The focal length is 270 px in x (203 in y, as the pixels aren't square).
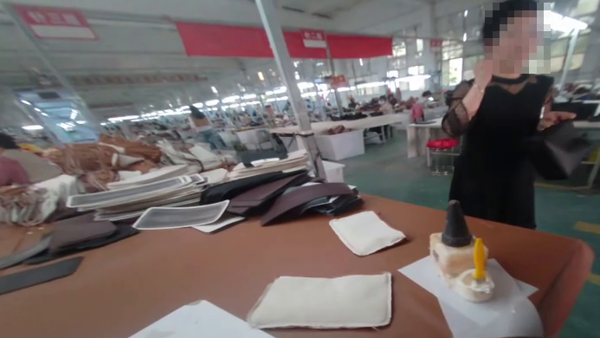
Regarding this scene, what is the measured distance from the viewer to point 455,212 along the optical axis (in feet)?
1.643

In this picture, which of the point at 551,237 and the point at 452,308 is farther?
the point at 551,237

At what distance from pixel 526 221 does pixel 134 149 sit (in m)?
2.358

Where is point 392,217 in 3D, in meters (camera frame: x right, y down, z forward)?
(0.312, 0.217, 0.891)

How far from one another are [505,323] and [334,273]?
424 mm

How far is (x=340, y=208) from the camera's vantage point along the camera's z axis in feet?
3.665

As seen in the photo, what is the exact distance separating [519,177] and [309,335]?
114.7 cm

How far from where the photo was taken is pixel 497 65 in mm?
1090

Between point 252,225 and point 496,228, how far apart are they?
921 mm

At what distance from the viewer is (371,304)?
0.498 metres

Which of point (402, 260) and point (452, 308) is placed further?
point (402, 260)

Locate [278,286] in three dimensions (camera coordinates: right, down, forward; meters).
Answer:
(-0.060, 0.381, 0.642)

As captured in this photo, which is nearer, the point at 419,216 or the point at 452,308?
the point at 452,308

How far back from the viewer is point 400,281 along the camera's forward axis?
0.553 m

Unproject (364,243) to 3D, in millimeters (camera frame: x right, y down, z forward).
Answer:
(184, 293, 765)

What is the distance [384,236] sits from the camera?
30.40 inches

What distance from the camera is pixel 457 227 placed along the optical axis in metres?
0.504

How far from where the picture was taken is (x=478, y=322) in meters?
0.374

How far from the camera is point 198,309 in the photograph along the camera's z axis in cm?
65.0

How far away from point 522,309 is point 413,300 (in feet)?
0.707

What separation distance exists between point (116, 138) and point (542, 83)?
2286 mm
